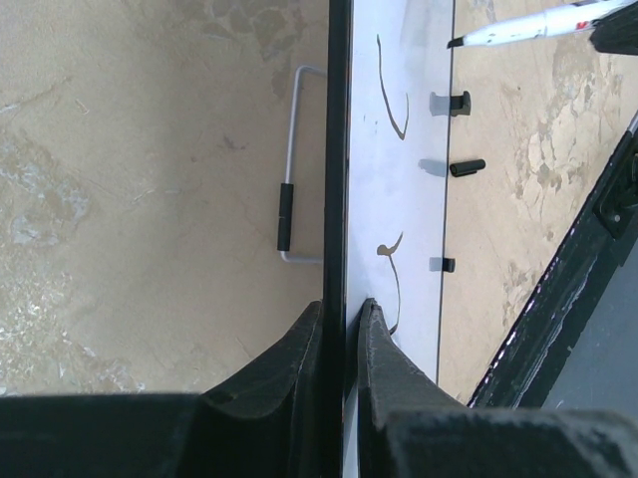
- the spot at pixel (x=327, y=263) depth value (cm): 11.7
- the spot at pixel (x=353, y=286) z-depth (cm): 12.4
- 3D dist the spot at pixel (x=308, y=300) to the spot at pixel (x=532, y=135) (cm): 31.7
- the spot at pixel (x=517, y=170) depth (from camera) (cm): 45.6
